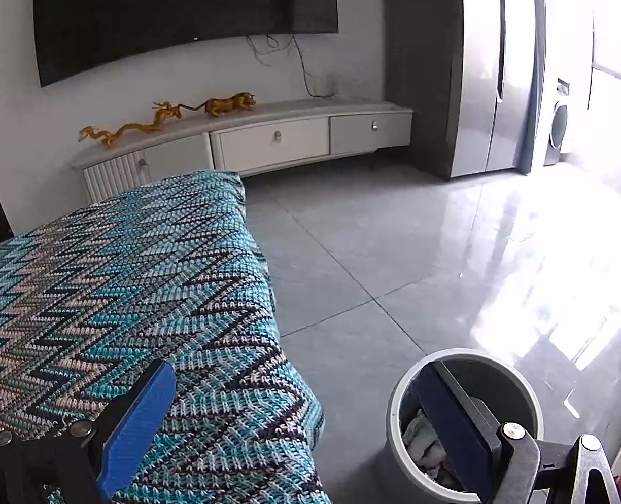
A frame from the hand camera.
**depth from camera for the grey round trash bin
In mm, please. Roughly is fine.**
379 millimeters

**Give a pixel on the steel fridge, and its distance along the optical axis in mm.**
(493, 54), 1286 millimeters

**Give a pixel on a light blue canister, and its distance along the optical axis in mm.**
Light blue canister not found

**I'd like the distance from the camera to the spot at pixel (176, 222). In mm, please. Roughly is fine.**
362 millimeters

